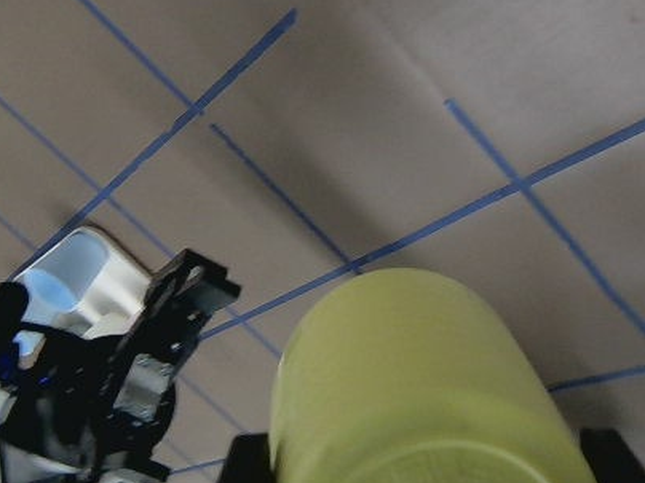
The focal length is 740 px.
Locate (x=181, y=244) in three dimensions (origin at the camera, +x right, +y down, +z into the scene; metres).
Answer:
(-0.176, 0.003, 0.944)

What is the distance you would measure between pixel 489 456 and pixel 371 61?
53.9 centimetres

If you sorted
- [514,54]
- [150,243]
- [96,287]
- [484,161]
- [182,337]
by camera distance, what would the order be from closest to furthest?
[182,337] → [514,54] → [484,161] → [150,243] → [96,287]

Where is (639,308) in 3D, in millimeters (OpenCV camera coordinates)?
(301, 64, 693)

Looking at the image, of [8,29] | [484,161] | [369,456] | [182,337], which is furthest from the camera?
[8,29]

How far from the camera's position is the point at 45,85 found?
0.835 m

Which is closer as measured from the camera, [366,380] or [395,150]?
[366,380]

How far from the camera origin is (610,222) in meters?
0.637

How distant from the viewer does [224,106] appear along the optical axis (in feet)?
2.424

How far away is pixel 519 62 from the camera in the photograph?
22.39 inches

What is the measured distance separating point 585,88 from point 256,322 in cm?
57.1

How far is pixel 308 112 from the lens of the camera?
0.698 m

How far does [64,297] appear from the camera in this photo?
0.971 m

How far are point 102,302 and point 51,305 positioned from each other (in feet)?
0.424

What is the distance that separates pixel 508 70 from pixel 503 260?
0.217m

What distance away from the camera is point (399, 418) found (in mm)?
128

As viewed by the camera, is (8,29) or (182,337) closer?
(182,337)

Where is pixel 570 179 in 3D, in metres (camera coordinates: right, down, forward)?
(0.213, -0.053, 0.623)

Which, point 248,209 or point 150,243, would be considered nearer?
point 248,209

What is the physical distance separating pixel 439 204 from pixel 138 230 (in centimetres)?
43.0

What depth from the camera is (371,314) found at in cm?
17.1

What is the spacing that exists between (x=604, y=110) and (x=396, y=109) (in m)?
0.178

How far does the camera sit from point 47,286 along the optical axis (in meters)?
0.971
